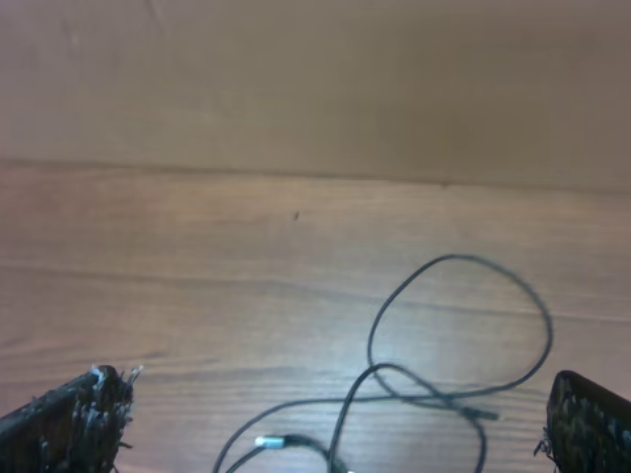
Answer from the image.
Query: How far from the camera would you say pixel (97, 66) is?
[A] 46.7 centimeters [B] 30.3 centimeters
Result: A
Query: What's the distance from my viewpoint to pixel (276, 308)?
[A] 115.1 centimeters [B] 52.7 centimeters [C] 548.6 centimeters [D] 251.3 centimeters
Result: B
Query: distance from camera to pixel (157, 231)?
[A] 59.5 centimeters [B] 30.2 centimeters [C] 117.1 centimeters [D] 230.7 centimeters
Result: A
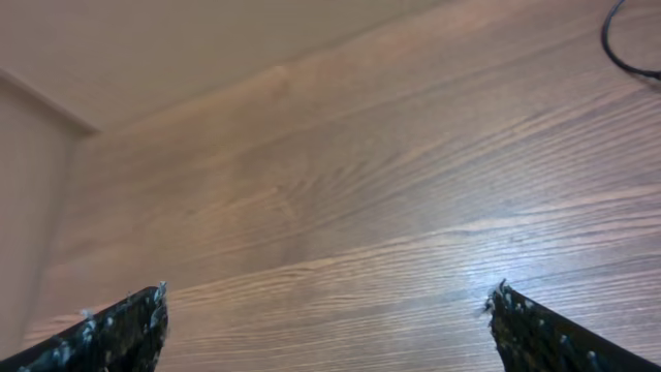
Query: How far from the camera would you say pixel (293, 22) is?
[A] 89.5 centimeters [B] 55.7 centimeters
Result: B
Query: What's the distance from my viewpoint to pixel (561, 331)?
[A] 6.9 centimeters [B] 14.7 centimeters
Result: A
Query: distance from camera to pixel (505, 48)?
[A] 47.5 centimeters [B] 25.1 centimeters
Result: A
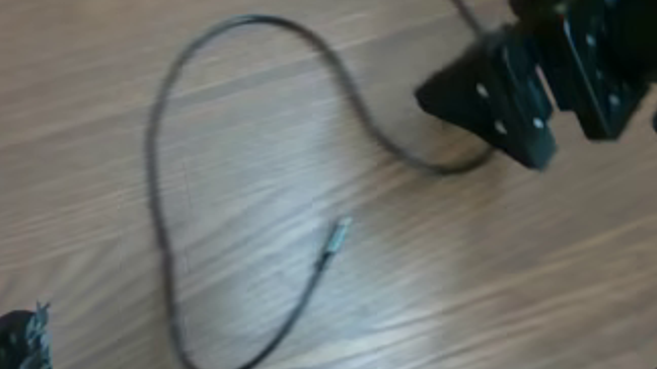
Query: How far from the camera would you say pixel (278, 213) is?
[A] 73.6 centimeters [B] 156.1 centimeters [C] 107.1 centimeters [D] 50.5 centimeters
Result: D
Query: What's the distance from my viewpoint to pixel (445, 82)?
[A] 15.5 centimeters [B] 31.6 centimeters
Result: B
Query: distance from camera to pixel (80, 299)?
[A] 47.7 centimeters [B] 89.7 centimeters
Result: A
